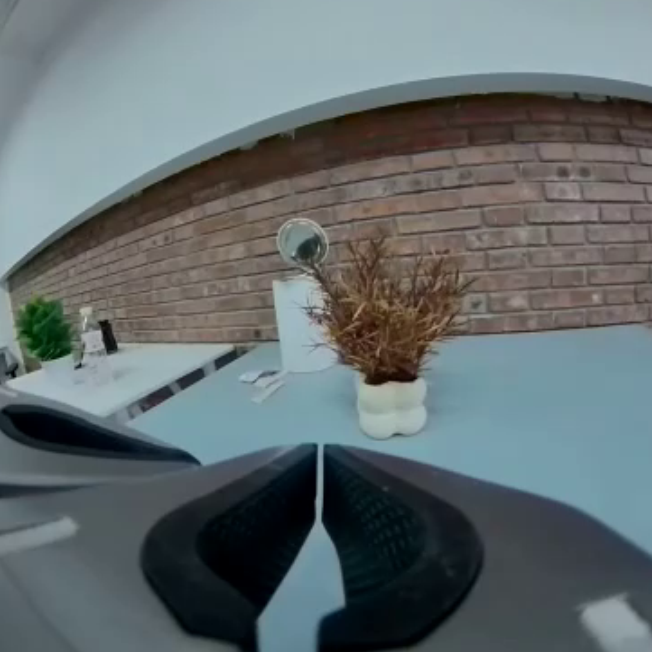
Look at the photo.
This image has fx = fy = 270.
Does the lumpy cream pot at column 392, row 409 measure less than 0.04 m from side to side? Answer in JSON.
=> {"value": false}
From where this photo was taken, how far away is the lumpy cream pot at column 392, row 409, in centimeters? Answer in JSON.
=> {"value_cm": 33.3}
